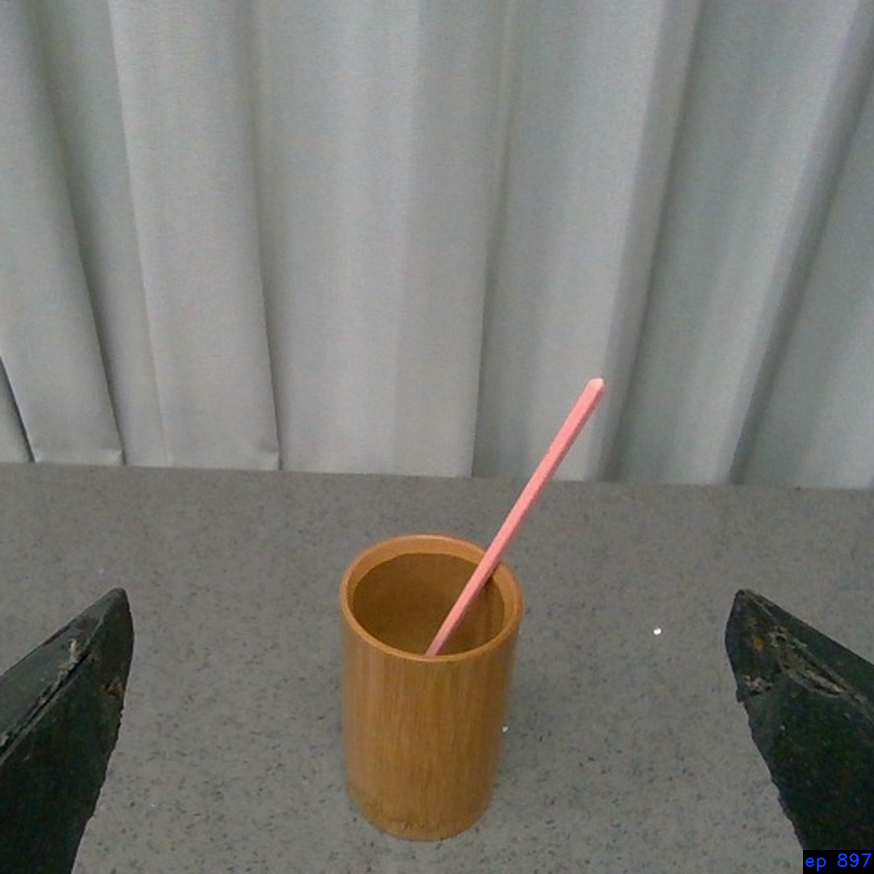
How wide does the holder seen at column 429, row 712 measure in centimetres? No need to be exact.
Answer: About 7 cm
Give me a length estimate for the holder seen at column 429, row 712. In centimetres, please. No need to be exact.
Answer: About 15 cm
